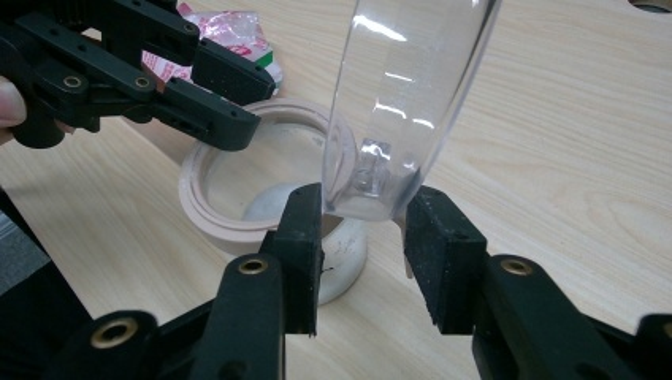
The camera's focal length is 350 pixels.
Query: How far off is the surface at <19, 205> from whoever took this picture, in cm? Return JSON.
Result: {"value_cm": 28.4}
Query: Work out how much farther the surface at <26, 323> lies from the camera than the surface at <520, 208> does. (in cm) Return JSON.
Result: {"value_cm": 11.6}
Query: What's the depth of the surface at <167, 203> in this frame, in cm? Return JSON.
Result: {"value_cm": 26.4}
Query: distance from camera to the surface at <534, 277>, in cm? Return JSON.
Result: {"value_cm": 6.6}
Query: Is distance camera to the surface at <294, 160> smaller than 30 centimetres? Return JSON.
Result: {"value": true}
Query: Checking: how far is the surface at <366, 29> from my camera right now, in cm? Return JSON.
Result: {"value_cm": 7.2}
Query: Estimate the distance that separates the surface at <19, 205> and the surface at <294, 160>. (in cm) Return JSON.
Result: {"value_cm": 26.3}
